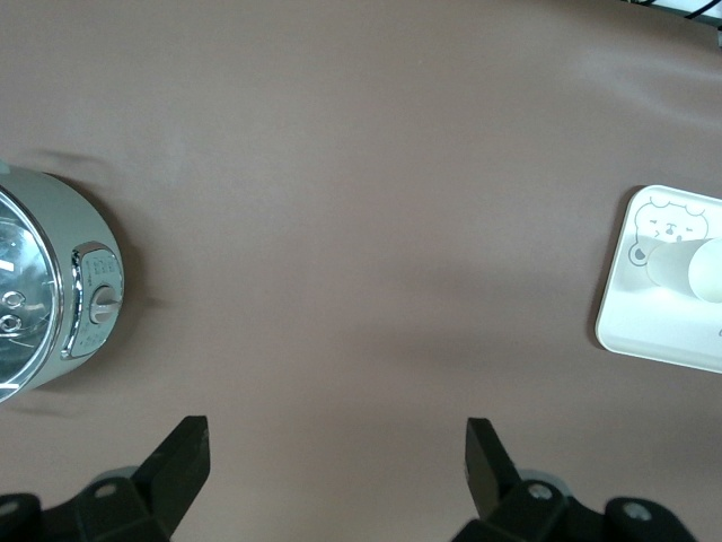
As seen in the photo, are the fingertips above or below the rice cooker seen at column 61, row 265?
Below.
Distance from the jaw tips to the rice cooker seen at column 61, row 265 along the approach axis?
245 millimetres.
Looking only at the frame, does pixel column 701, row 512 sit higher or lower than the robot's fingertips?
Lower.
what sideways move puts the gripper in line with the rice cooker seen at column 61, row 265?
Left 273 millimetres.
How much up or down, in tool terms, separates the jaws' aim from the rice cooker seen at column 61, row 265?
Up 50 millimetres.
